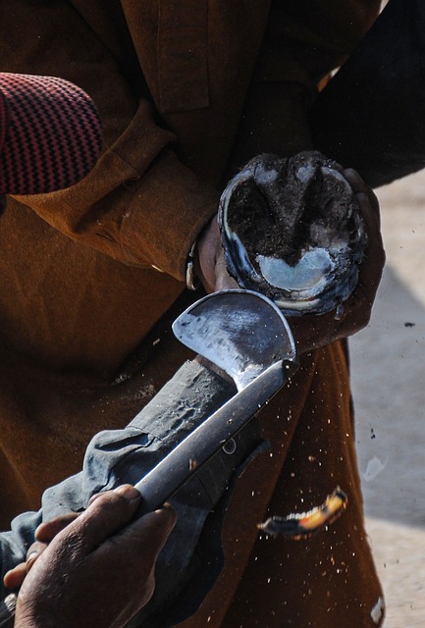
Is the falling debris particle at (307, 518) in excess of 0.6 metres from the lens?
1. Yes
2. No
1. Yes
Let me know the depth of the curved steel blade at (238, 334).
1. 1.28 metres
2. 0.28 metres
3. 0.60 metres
1. 1.28 metres
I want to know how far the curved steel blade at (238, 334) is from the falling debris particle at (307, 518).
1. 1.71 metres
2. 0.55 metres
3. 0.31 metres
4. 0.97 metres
3. 0.31 metres
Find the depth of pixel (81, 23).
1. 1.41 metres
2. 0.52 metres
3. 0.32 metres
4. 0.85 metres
1. 1.41 metres
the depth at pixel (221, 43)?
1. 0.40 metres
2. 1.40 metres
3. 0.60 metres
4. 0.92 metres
2. 1.40 metres
